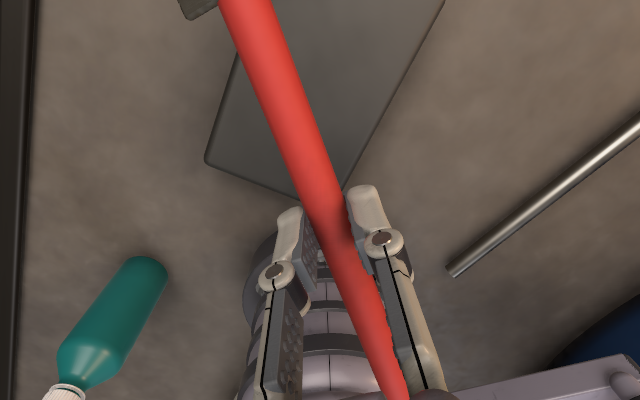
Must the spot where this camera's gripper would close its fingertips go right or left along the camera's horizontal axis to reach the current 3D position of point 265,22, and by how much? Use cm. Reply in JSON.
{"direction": "left", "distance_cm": 2.1}

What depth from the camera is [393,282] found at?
0.087 meters

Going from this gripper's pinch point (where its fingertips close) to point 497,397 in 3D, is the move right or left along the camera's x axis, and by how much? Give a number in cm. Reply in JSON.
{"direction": "right", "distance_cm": 14.1}

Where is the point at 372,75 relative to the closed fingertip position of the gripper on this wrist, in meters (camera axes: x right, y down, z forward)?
(0.040, -0.119, 0.164)

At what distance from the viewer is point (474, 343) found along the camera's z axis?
20.65 inches

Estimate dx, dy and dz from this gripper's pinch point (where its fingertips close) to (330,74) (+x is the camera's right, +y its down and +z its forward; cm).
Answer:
(0.4, -12.0, 16.3)

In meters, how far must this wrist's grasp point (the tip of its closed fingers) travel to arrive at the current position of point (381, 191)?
0.277

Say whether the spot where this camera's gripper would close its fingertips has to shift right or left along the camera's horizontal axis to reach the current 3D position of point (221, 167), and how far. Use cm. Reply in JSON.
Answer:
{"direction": "left", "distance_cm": 10.0}

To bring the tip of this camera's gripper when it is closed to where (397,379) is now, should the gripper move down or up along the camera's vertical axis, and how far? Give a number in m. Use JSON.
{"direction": "down", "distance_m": 0.071}

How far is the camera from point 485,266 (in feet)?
1.484

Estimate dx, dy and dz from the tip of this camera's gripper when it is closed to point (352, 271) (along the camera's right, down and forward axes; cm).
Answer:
(0.8, 1.6, 0.8)

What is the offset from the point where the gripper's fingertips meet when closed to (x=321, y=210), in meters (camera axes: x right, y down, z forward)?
(-0.004, -0.009, -0.003)

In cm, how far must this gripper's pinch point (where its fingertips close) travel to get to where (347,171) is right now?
21.1

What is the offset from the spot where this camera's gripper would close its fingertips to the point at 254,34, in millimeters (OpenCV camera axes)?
(-24, -63, -25)

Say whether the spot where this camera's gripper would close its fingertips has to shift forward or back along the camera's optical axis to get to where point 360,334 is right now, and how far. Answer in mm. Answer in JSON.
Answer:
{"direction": "forward", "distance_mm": 23}

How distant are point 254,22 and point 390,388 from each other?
163 millimetres

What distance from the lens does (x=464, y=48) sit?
0.325 meters

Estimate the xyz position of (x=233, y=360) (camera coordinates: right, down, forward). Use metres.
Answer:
(-0.135, 0.250, 0.535)
